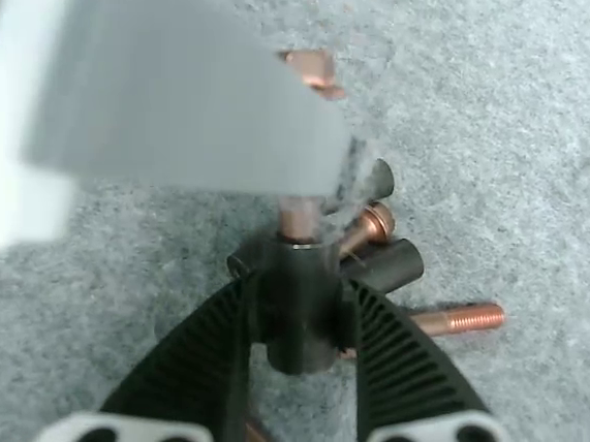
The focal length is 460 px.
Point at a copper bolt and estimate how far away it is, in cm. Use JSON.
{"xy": [375, 225], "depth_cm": 18.5}
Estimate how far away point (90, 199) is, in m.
0.173
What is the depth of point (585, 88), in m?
0.294
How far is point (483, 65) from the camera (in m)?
0.279
